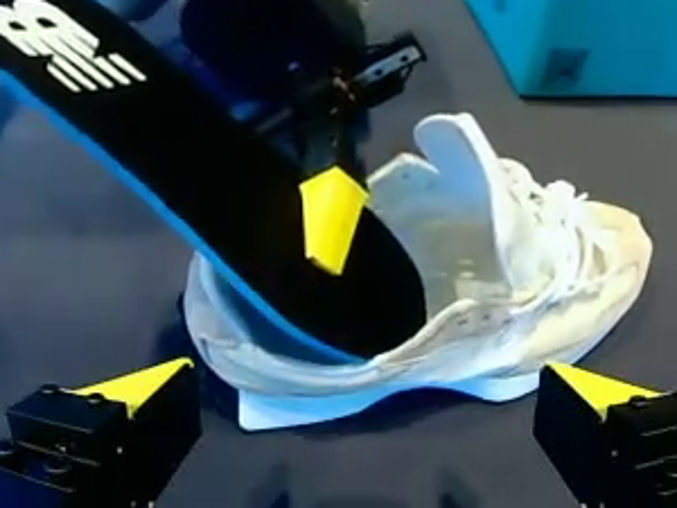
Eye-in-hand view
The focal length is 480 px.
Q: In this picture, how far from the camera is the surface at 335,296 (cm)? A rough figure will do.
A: Roughly 19 cm.
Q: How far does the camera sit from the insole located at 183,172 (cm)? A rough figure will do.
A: Roughly 15 cm.
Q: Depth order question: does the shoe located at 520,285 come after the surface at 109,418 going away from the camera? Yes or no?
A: Yes.
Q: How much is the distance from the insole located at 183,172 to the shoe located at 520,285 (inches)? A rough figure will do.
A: Roughly 6 in.
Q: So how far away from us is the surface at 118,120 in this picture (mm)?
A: Roughly 129 mm.
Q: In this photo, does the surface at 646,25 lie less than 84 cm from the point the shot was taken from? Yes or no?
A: Yes.
